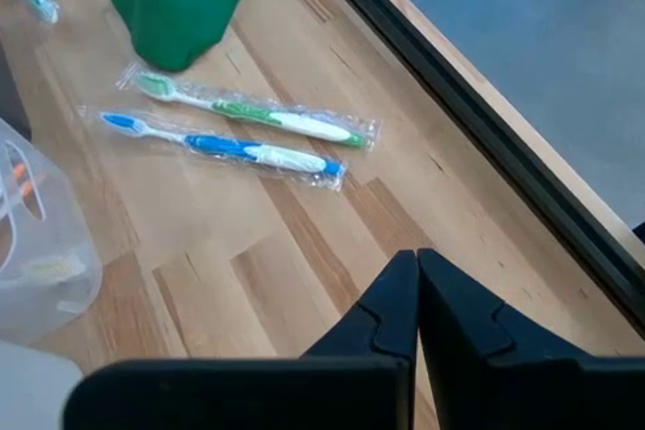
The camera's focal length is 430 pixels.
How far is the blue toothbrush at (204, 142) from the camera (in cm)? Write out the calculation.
Real size ≈ 18.6 cm
Edge pixels: (102, 120), (343, 172)
Apparent size = sqrt((343 - 102)^2 + (172 - 120)^2) = 247 px
Distance = focal length * real size / apparent size = 430 * 18.6 / 247 = 32.4 cm
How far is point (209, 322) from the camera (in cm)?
26.5
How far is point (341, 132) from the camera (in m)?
0.312
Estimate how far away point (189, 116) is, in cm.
33.0
